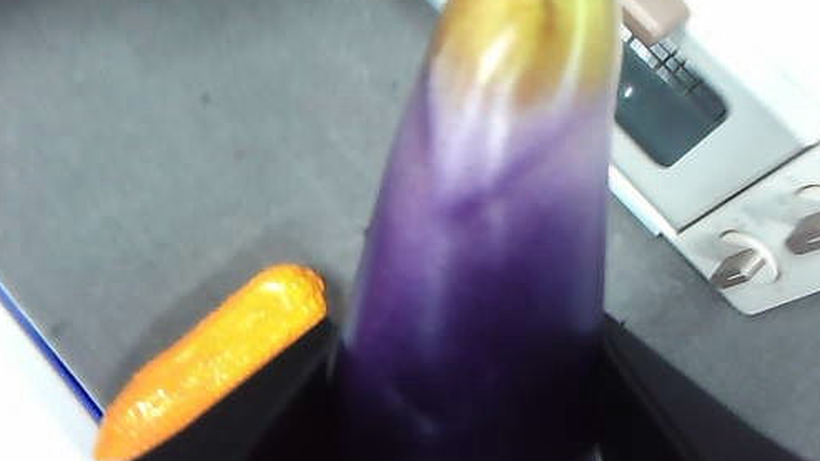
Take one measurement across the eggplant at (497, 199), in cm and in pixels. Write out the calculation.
Real span: about 3.0 cm
Edges: (380, 193), (606, 206)
Span in pixels = sqrt((606 - 380)^2 + (206 - 193)^2) = 226 px
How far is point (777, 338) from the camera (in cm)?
48.8
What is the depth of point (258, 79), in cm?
49.5
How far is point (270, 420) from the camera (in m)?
0.09
